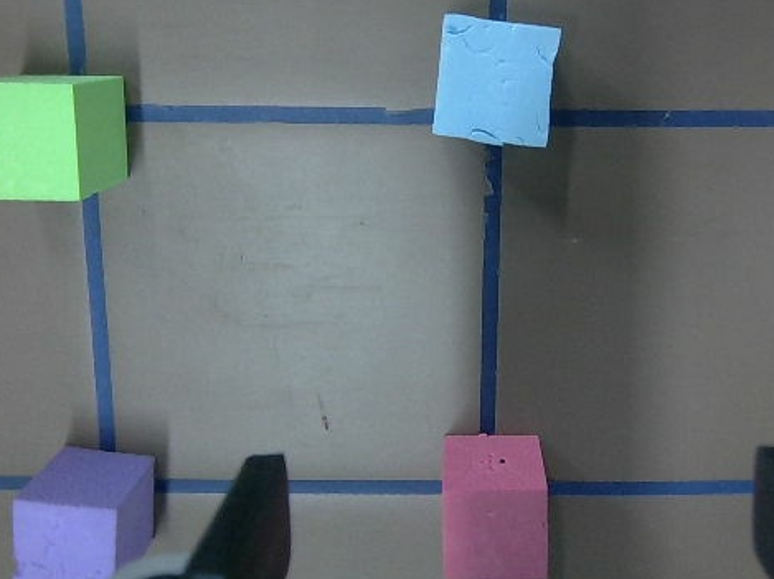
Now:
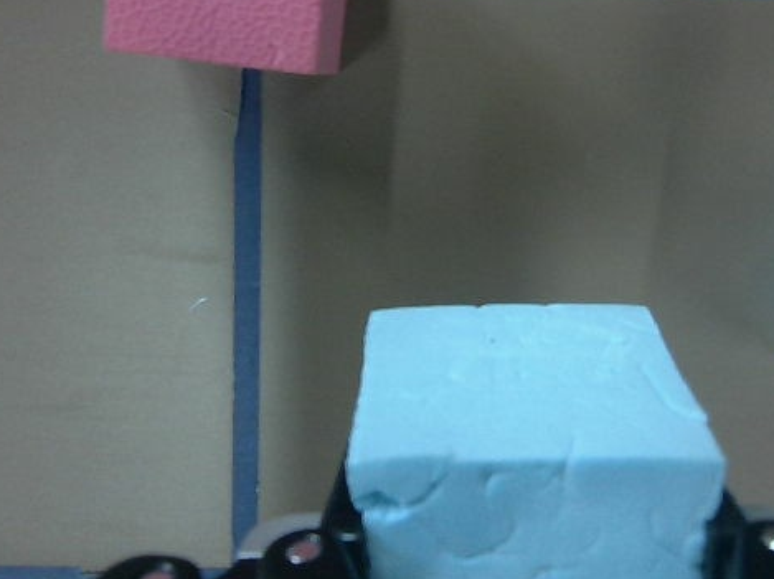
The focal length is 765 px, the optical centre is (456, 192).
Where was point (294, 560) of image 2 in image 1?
on the gripper
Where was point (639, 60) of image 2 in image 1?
out of view
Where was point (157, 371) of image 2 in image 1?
out of view
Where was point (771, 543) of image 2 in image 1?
on the gripper
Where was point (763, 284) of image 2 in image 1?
out of view
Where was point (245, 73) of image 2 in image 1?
out of view
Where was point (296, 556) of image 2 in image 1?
on the gripper
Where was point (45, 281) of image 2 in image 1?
out of view
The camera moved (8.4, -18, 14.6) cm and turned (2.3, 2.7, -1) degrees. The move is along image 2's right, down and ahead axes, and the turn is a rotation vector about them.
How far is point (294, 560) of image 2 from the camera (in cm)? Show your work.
In image 1: it moves with the camera, so can't triangulate
Depth ≈ 10.6 cm
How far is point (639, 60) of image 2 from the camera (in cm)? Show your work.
In image 1: out of view, so can't triangulate
Depth ≈ 28.1 cm
